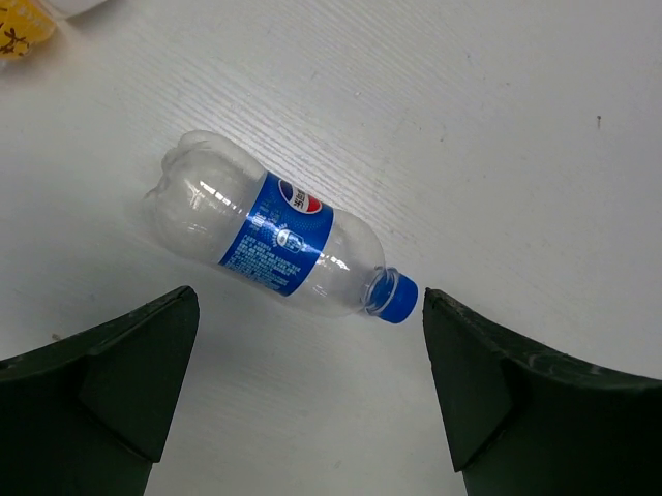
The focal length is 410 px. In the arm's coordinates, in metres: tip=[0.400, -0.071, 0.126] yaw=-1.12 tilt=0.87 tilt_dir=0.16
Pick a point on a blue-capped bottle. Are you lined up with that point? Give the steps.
Blue-capped bottle: pixel (226, 212)
Where the gripper would land if lowered vertically: (276, 277)
Error right in the image ≈ -0.024 m
Error up in the image ≈ 0.033 m
Image right, in the arm's axes = (cos(yaw), sin(yaw)) = (cos(-1.12), sin(-1.12)) = (0.436, -0.900)
Image up, in the arm's axes = (-sin(yaw), cos(yaw)) = (0.900, 0.436)
Move = error right × image right + error up × image up = -0.024 × (0.436, -0.900) + 0.033 × (0.900, 0.436) = (0.019, 0.036) m
Goal = tip + move = (0.400, -0.071) + (0.019, 0.036) = (0.419, -0.035) m
Distance to move = √(0.019² + 0.036²) = 0.041 m
Lined up (within 0.02 m)? 0.041 ≥ 0.02, so no
